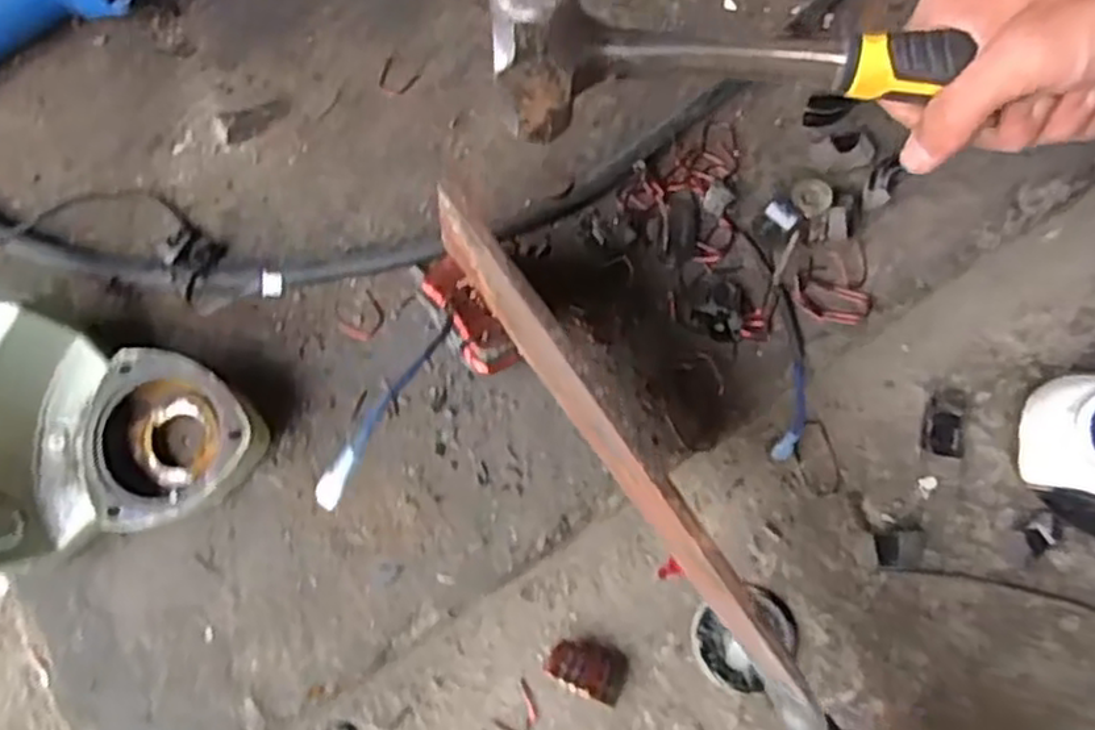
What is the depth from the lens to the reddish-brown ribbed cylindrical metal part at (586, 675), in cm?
43.4
